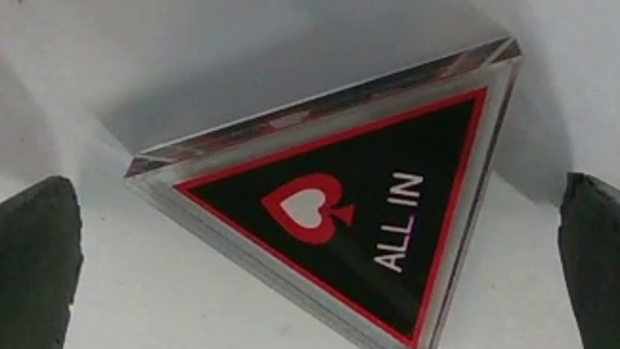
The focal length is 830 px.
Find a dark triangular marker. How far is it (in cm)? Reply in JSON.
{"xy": [330, 188], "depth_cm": 14.4}
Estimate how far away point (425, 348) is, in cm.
15.9
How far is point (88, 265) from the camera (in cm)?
16.0
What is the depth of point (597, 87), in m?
0.141
